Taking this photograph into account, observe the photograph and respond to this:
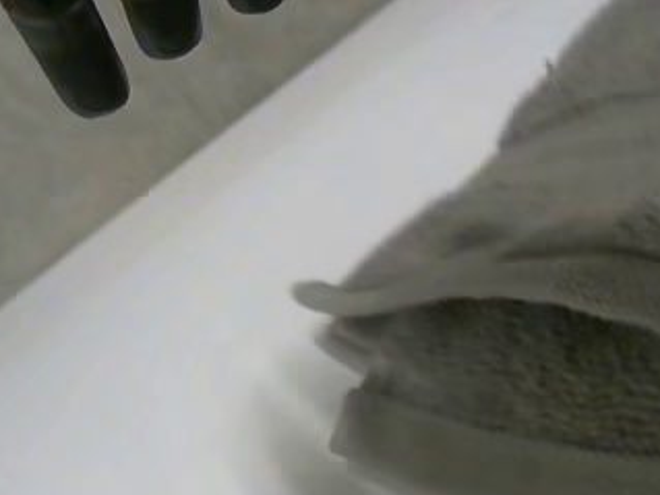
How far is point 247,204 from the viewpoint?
52.9cm

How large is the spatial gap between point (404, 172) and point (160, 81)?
0.32 meters

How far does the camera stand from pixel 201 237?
1.751 ft

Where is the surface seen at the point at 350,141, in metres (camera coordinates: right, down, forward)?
(0.014, -0.063, 0.500)

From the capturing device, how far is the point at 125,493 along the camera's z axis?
381mm

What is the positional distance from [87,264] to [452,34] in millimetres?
314

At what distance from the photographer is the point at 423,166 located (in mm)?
419

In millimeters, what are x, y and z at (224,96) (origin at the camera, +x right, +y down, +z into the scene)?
(-86, -124, 696)

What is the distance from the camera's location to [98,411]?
45.3 centimetres

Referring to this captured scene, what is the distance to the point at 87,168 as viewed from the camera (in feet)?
2.19

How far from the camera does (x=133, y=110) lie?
0.67 meters

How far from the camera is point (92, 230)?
2.209 feet

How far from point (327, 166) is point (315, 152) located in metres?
0.03

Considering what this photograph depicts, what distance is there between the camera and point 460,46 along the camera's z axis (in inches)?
20.09

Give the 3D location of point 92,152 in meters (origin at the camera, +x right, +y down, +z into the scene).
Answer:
(-0.185, -0.073, 0.666)
